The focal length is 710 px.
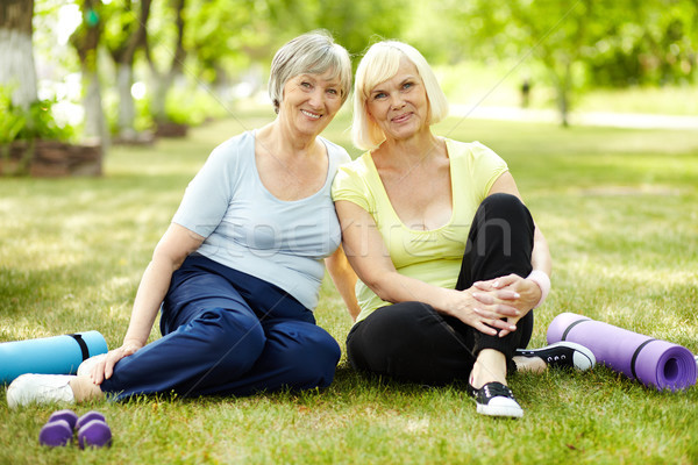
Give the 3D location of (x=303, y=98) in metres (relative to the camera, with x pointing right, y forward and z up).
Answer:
(-0.19, 2.96, 0.56)

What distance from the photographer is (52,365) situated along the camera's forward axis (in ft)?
9.37

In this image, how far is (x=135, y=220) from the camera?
7.34m

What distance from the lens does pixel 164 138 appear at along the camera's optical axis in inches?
800

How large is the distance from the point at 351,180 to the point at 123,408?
1.29m

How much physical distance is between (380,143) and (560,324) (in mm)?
1218

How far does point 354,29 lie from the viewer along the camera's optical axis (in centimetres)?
3061

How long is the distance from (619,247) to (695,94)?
86.2 feet

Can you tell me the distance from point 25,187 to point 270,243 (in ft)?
25.0

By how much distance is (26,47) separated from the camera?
10.2 meters

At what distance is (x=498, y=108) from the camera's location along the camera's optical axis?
1571 inches

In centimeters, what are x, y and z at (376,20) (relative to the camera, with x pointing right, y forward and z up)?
(124, 3234, 964)

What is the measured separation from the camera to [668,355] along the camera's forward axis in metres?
2.74

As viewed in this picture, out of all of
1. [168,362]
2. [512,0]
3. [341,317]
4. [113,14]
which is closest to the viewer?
[168,362]

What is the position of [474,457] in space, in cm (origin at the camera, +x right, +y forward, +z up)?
(38, 218, -69)

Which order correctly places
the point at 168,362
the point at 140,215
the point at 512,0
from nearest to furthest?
1. the point at 168,362
2. the point at 140,215
3. the point at 512,0

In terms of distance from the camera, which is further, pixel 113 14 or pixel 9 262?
pixel 113 14

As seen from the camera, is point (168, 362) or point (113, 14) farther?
point (113, 14)

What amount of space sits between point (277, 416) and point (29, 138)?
369 inches

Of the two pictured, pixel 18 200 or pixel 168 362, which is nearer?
pixel 168 362

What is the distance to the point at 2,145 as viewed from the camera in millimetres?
10359

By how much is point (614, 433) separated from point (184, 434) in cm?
144

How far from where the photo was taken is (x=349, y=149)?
13.6 metres
